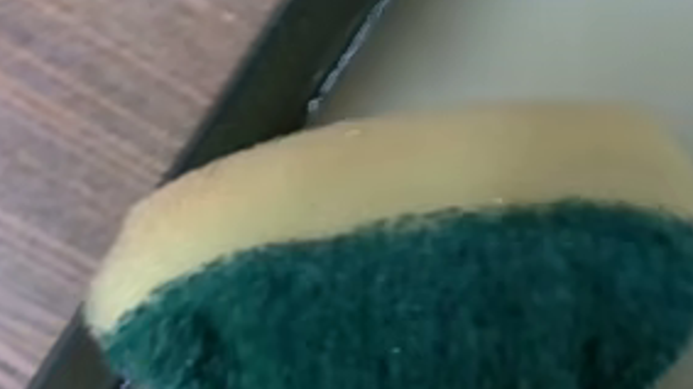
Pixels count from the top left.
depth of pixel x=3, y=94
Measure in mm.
150 mm from the camera.
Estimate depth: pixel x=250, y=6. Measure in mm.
144 mm, roughly.
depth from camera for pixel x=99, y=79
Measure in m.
It's 0.148 m away.
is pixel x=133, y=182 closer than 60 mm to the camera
No
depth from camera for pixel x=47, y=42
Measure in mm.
Pixel x=47, y=42 sits about 148 mm away.
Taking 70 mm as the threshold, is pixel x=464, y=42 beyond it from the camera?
Yes
